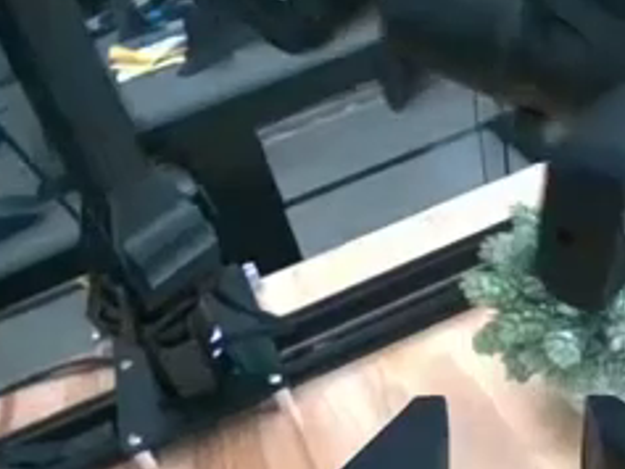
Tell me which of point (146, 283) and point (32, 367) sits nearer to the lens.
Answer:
Point (146, 283)
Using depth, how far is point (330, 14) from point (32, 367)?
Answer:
Roughly 56.3 cm
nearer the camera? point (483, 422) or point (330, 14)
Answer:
Point (330, 14)
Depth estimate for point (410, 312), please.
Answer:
Roughly 66.2 cm
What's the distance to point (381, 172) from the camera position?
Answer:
Roughly 304.2 cm
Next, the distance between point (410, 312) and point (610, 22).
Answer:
Roughly 40.9 cm
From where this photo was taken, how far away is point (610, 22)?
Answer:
Roughly 27.6 cm
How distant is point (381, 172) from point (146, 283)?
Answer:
Roughly 249.8 cm
